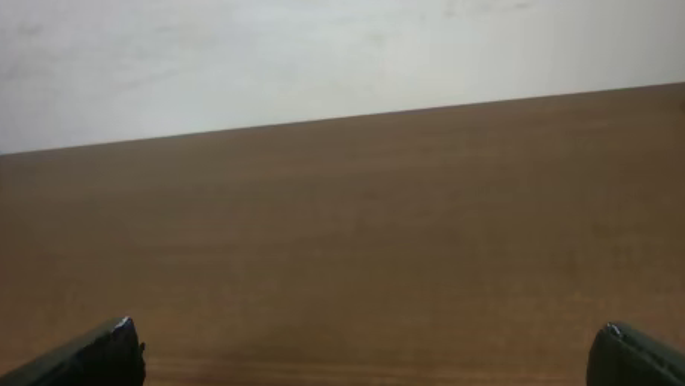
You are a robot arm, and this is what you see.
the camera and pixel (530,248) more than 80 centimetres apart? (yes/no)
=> No.
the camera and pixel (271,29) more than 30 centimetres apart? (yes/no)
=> Yes.
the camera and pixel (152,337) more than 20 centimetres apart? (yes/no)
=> Yes.
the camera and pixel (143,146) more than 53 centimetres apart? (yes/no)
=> Yes.
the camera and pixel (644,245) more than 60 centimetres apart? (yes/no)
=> No.
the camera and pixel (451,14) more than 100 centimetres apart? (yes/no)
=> No.
